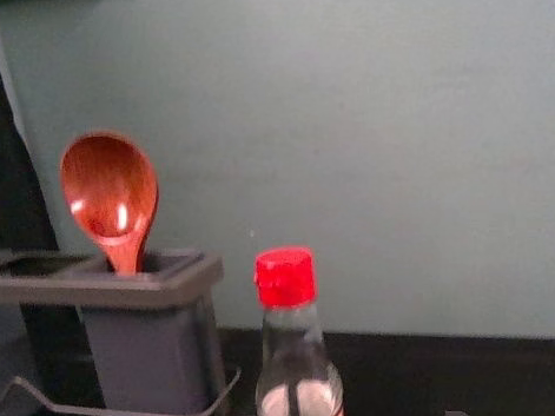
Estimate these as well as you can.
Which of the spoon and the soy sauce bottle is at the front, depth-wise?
soy sauce bottle
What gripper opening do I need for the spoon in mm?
54
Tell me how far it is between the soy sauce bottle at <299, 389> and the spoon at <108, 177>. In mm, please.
173
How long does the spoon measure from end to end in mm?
77
